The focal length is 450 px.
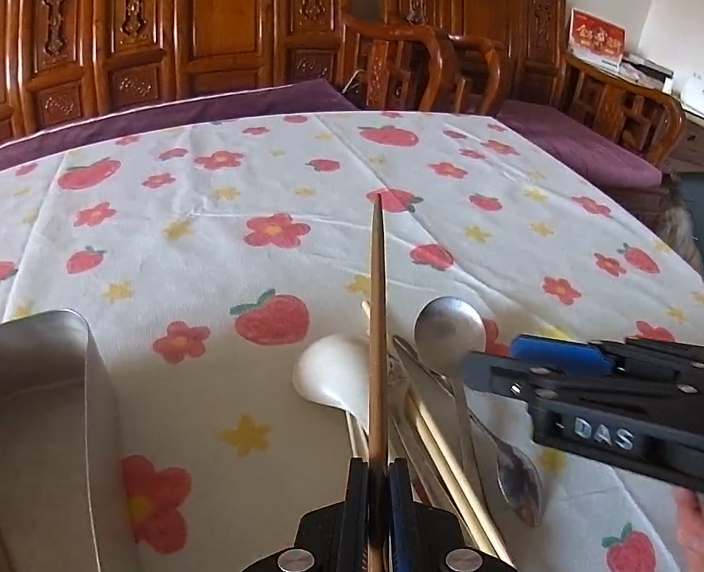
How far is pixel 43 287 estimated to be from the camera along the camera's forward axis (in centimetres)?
29.7

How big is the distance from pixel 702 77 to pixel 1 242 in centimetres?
207.2

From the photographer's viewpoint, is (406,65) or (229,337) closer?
(229,337)

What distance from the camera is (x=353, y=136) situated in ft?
1.864

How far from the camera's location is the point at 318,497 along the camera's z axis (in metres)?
0.195

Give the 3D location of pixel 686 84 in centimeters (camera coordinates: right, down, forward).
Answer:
(131.2, -89.7, 133.3)

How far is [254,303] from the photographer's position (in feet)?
0.978

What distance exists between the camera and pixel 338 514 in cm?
9.1

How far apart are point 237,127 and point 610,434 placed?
56.9 cm

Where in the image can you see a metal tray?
(11, 374)

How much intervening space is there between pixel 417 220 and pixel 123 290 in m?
0.252

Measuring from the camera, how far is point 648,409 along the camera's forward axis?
4.88 inches

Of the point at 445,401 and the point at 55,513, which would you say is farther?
the point at 445,401

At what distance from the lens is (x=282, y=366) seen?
0.257 meters

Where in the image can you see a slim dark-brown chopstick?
(377, 338)

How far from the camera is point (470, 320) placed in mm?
257

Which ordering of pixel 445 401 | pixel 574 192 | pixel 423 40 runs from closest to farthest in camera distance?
pixel 445 401 < pixel 574 192 < pixel 423 40

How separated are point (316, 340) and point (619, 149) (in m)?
1.206

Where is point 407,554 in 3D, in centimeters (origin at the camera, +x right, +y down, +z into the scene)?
(1.0, 5.2, 7.6)
